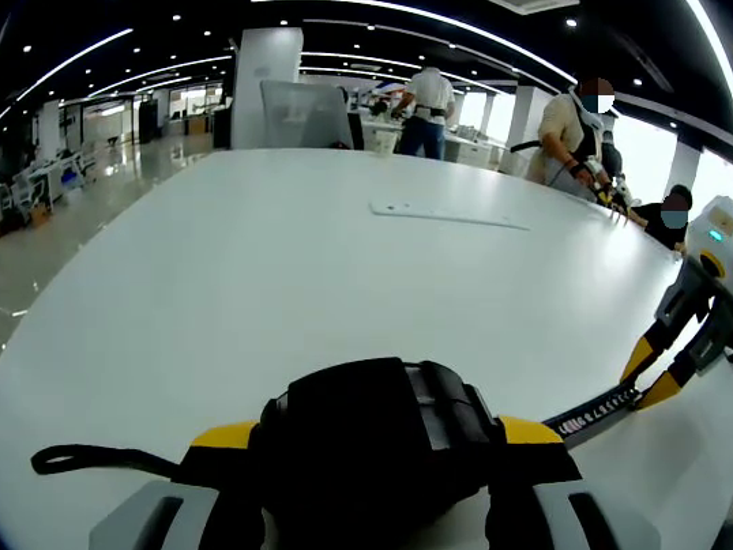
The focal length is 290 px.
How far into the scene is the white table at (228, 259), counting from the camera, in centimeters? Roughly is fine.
28 centimeters, roughly.

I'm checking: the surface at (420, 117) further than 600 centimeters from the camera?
no

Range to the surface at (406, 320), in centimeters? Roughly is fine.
About 23 centimeters.

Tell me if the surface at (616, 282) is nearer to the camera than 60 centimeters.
yes

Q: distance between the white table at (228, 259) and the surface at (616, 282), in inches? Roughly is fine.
Close to 23 inches.

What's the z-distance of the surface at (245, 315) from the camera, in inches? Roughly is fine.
The depth is 9 inches.

